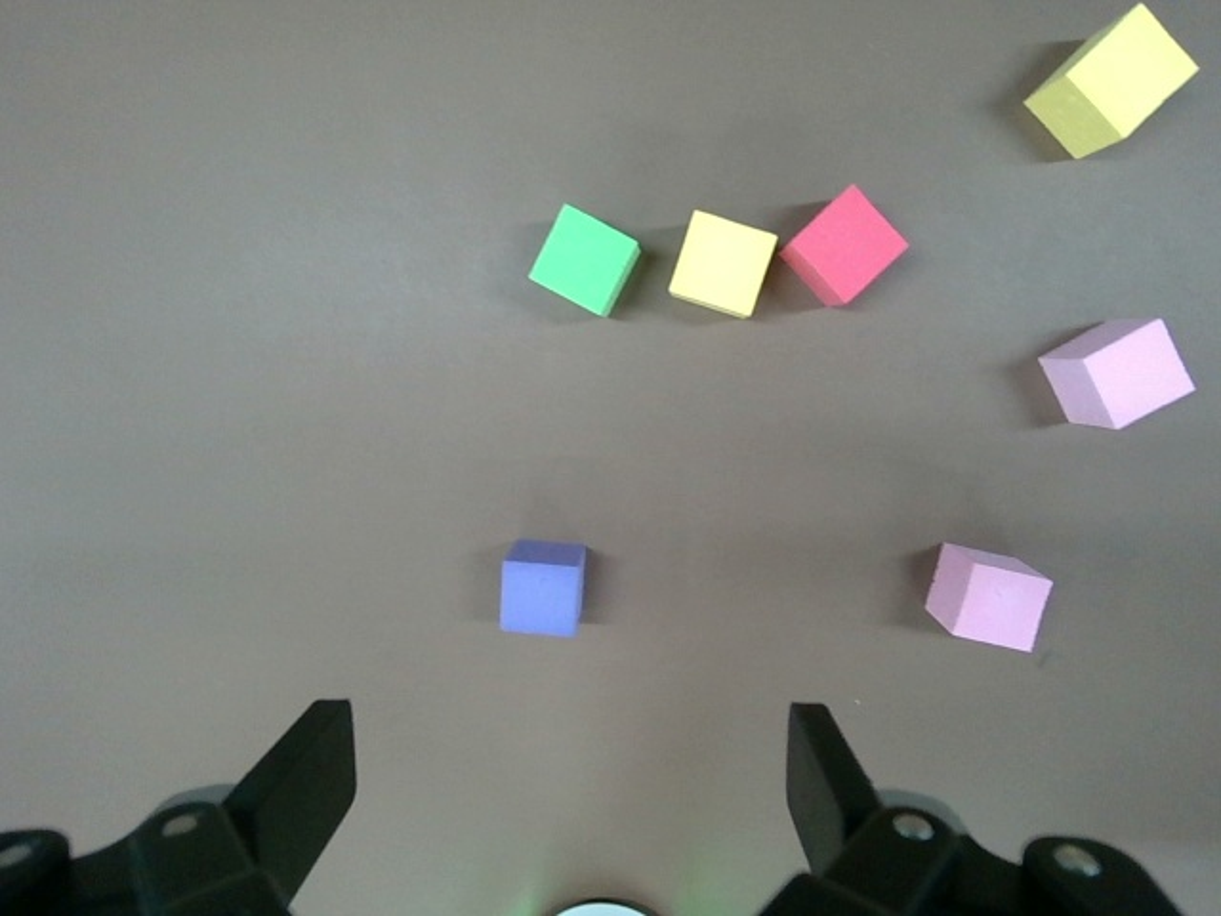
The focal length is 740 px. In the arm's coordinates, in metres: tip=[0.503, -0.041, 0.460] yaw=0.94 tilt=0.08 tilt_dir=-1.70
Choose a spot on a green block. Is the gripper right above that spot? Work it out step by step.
Green block: at (586, 258)
Spot straight below the gripper: (641, 470)
Error right in the image: about -0.035 m
Error up in the image: about 0.166 m
Image right, in the arm's axes = (cos(yaw), sin(yaw)) = (cos(0.94), sin(0.94)) = (0.590, 0.808)
Image up, in the arm's axes = (-sin(yaw), cos(yaw)) = (-0.808, 0.590)
Move = error right * image right + error up * image up = -0.035 * (0.590, 0.808) + 0.166 * (-0.808, 0.590) = (-0.155, 0.070) m
New position = tip + move = (0.503, -0.041) + (-0.155, 0.070) = (0.348, 0.029) m
Distance to move = sqrt((-0.155)^2 + 0.070^2) = 0.170 m
Lined up (within 0.02 m)? 0.170 >= 0.02, so no
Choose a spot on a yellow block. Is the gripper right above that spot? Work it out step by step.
Yellow block: at (727, 256)
Spot straight below the gripper: (641, 470)
Error right in the image: about 0.068 m
Error up in the image: about 0.165 m
Image right, in the arm's axes = (cos(yaw), sin(yaw)) = (cos(0.94), sin(0.94)) = (0.590, 0.808)
Image up, in the arm's axes = (-sin(yaw), cos(yaw)) = (-0.808, 0.590)
Move = error right * image right + error up * image up = 0.068 * (0.590, 0.808) + 0.165 * (-0.808, 0.590) = (-0.093, 0.152) m
New position = tip + move = (0.503, -0.041) + (-0.093, 0.152) = (0.410, 0.111) m
Distance to move = sqrt((-0.093)^2 + 0.152^2) = 0.178 m
Lined up (within 0.02 m)? 0.178 >= 0.02, so no
